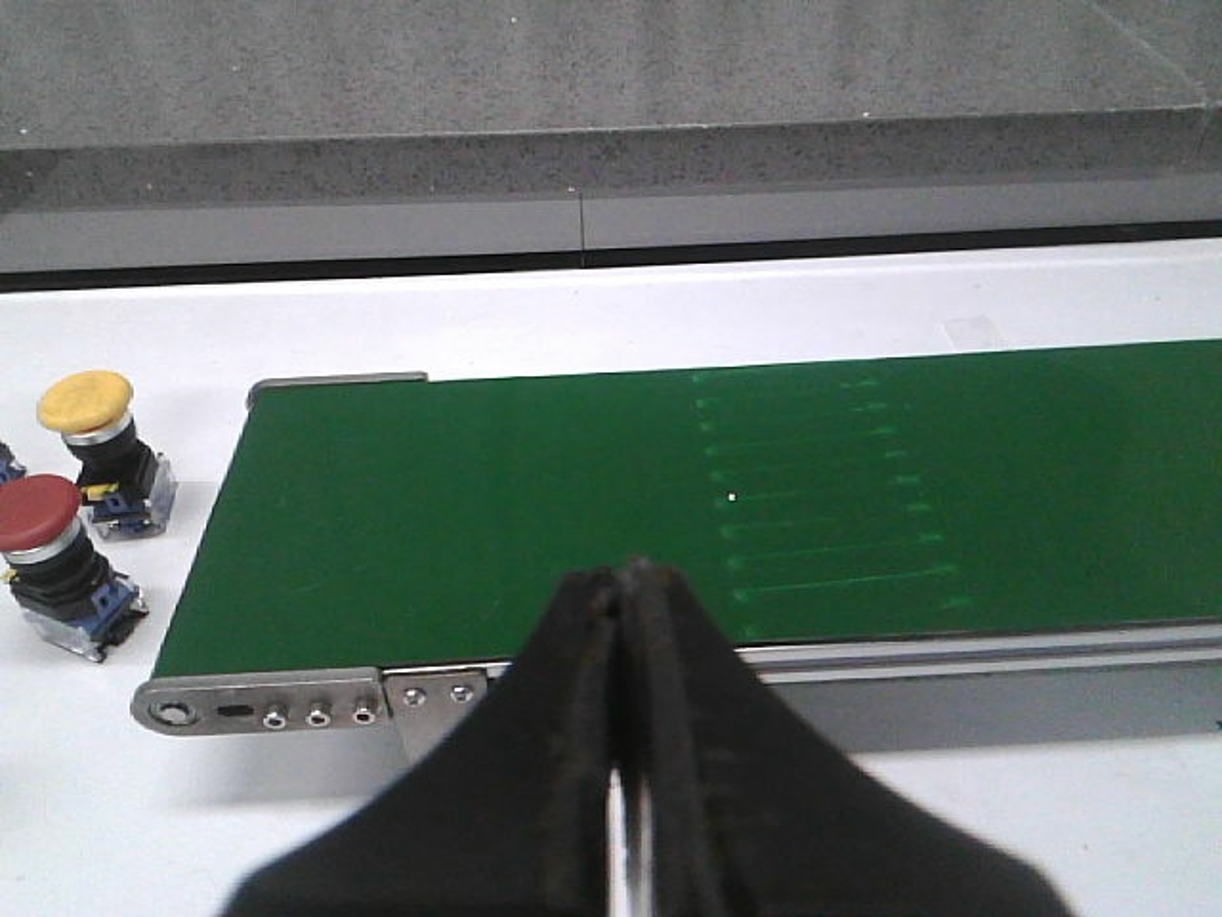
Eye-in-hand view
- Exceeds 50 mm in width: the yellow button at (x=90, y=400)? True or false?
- False
